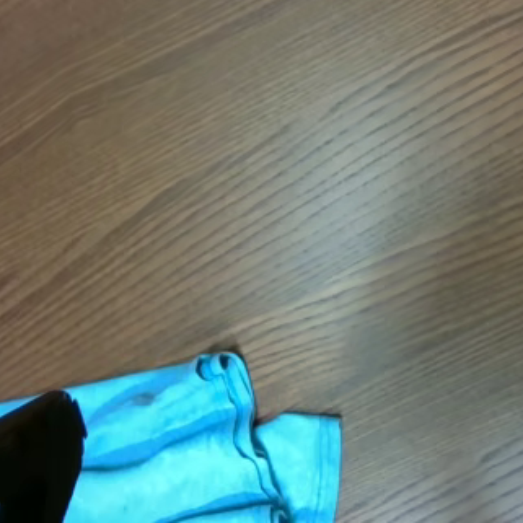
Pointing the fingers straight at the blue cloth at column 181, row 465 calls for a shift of 11.5 cm to the left and 26.6 cm down.
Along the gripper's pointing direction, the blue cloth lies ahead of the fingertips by 22.3 cm.
